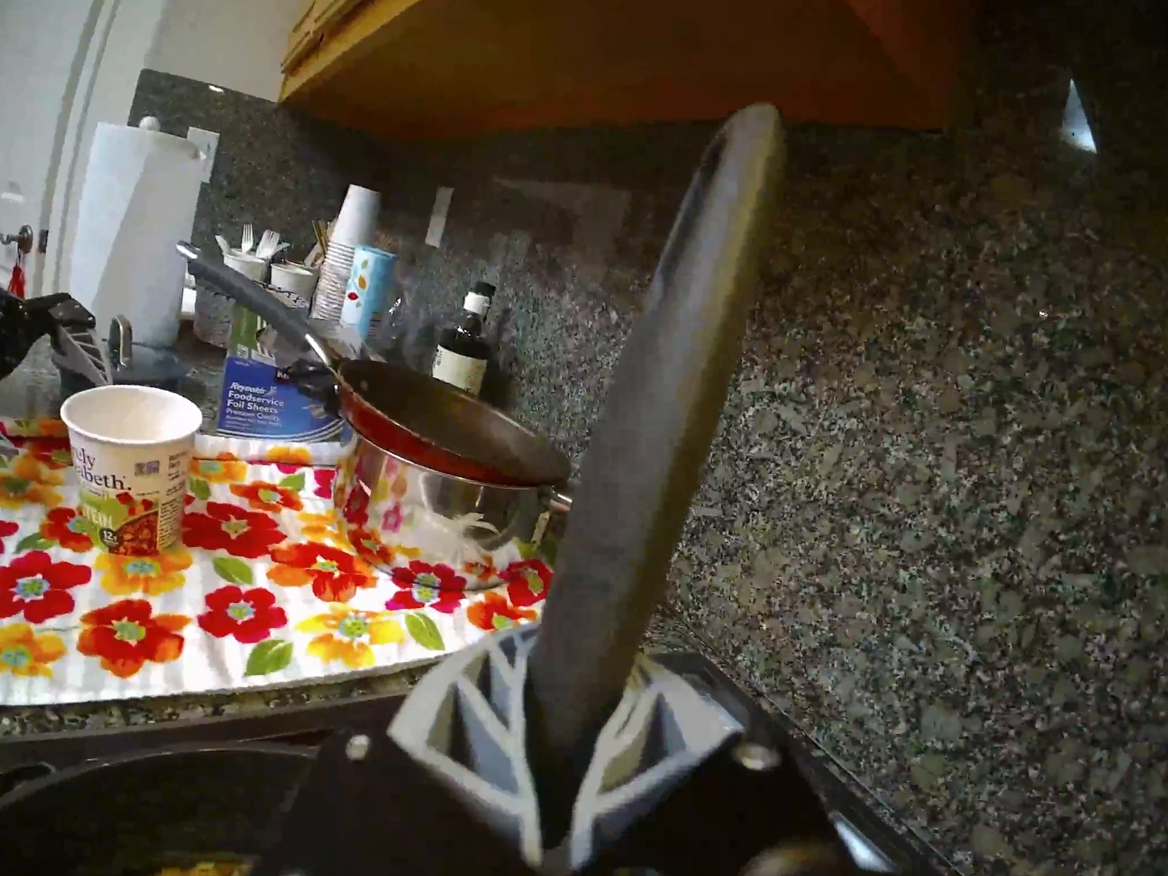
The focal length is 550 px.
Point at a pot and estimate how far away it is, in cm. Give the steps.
Location: (474, 533)
Opposite edges: (333, 497), (536, 550)
Apparent size = √((536 − 333)² + (550 − 497)²) = 210 px
Physical size ≈ 17.1 cm
Distance = focal length × physical size / apparent size = 550 × 17.1 / 210 = 44.8 cm
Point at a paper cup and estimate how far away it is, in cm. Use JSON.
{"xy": [109, 450], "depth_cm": 30.8}
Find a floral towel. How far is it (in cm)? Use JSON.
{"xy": [281, 619], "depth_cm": 34.8}
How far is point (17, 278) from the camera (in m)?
1.142
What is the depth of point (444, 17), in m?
0.470
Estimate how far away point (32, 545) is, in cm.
31.8
